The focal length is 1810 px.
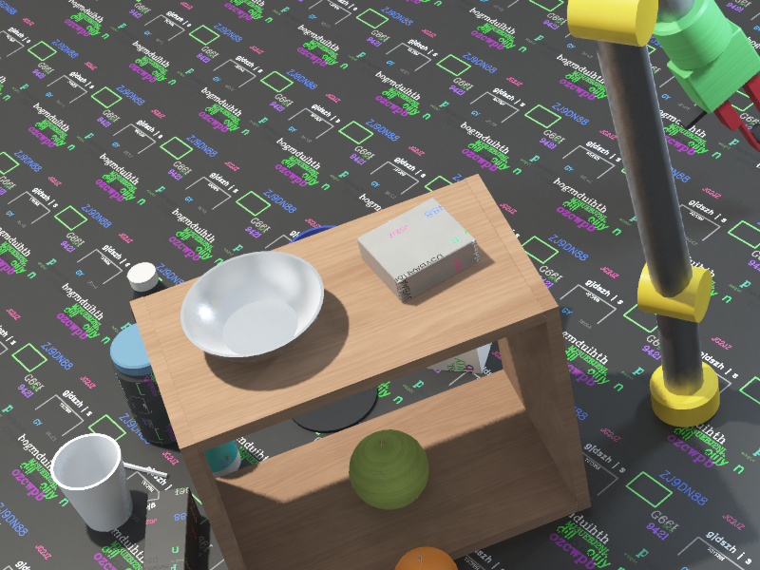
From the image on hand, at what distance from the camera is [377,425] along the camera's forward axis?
1.875 m

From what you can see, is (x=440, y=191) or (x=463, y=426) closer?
(x=440, y=191)

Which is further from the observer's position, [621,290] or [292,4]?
[292,4]

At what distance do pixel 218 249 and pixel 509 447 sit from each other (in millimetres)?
494

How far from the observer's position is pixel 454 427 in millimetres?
1854

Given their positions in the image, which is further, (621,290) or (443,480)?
(621,290)

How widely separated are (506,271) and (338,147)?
0.652 meters

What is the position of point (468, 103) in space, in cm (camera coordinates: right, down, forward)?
(11.0, -22.6, 224.0)

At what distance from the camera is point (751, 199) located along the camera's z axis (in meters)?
2.029

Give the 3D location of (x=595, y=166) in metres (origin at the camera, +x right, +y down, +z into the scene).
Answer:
(0.252, -0.139, 2.115)

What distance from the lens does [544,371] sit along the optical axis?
1671mm

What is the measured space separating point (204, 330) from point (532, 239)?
555 millimetres

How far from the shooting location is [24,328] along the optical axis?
2.098m

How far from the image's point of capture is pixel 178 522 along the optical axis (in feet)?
5.863

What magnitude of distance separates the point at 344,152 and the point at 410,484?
1.938 feet

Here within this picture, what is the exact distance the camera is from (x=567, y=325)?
6.378ft

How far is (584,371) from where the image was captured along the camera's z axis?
189.3 cm
